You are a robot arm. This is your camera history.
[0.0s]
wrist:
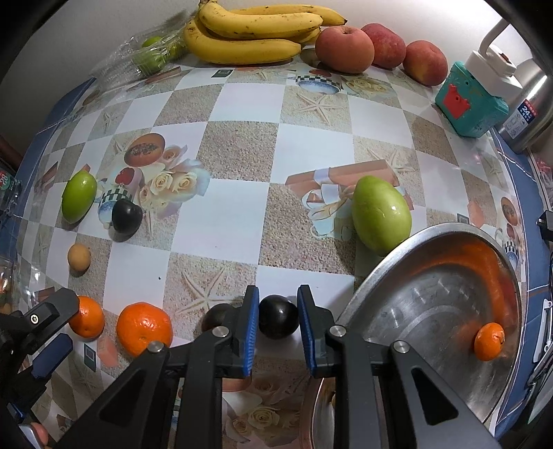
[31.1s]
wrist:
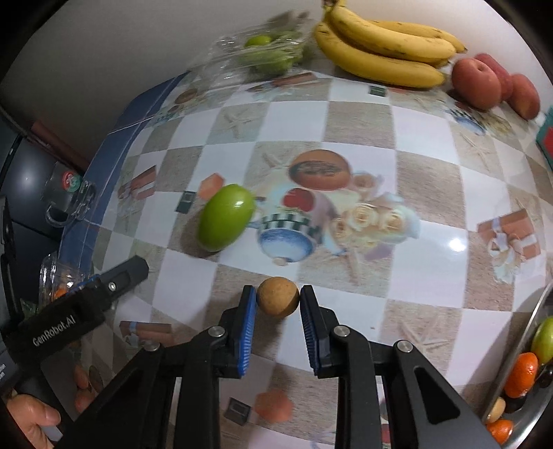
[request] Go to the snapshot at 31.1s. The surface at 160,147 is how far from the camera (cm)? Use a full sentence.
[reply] The surface at 160,147 appears at a camera distance of 25.1 centimeters.
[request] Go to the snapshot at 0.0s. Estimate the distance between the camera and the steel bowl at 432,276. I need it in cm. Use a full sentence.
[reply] The steel bowl at 432,276 has a depth from the camera of 13.3 centimeters.
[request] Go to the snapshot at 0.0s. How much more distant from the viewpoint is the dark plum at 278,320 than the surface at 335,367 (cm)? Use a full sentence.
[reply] The depth gap between the surface at 335,367 and the farther dark plum at 278,320 is 5.0 centimeters.
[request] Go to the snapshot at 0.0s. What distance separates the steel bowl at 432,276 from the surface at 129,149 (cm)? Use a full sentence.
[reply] The real-world distance between the steel bowl at 432,276 and the surface at 129,149 is approximately 31.1 centimeters.
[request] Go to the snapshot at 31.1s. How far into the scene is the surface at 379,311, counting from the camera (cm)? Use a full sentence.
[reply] The distance from the camera to the surface at 379,311 is 12.7 centimeters.
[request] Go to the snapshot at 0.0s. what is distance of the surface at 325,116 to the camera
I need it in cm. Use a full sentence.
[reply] The camera sees the surface at 325,116 at a depth of 17.3 centimeters.
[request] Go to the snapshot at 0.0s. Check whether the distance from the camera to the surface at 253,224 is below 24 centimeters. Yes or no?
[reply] yes
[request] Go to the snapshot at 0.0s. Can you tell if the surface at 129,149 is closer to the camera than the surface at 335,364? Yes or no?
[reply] no
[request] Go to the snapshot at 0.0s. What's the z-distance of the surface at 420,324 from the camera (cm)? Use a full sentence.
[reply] The depth of the surface at 420,324 is 12.7 centimeters.
